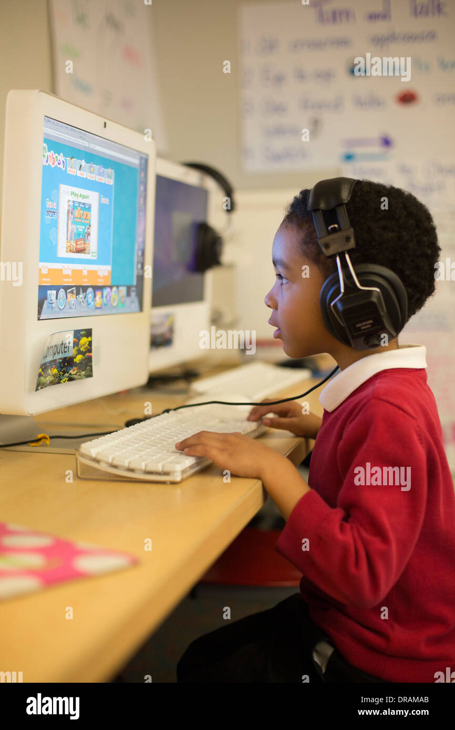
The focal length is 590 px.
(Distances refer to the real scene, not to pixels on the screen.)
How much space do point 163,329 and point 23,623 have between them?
1.00 meters

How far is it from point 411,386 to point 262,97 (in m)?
1.65

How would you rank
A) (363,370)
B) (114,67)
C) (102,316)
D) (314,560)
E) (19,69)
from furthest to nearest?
(114,67) → (19,69) → (102,316) → (363,370) → (314,560)

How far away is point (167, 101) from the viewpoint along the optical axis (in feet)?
6.82

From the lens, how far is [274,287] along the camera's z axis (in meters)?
0.84

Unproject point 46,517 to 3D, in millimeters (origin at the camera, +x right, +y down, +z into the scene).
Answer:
(-179, 151, 584)

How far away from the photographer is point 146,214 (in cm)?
105

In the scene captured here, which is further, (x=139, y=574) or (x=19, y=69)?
(x=19, y=69)

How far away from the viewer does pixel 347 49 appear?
6.47 feet

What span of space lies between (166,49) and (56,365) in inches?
65.0

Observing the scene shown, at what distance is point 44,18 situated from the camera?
55.4 inches

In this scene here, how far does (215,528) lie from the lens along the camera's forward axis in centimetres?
55

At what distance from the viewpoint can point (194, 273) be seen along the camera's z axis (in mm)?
1519

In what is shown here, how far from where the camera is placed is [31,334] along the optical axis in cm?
75

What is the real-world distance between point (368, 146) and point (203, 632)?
5.24 ft

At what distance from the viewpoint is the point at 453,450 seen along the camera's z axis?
6.63 feet

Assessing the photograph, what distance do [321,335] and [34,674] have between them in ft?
1.78

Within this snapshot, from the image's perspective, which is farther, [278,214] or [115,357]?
[278,214]

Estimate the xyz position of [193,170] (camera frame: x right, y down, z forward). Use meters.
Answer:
(-0.09, -0.48, 1.47)

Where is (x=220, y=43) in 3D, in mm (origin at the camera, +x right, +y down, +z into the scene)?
(-22, -1100, 2023)

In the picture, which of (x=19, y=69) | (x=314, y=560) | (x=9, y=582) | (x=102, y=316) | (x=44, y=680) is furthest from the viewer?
(x=19, y=69)

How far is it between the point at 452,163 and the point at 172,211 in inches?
43.5

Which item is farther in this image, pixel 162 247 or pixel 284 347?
pixel 162 247
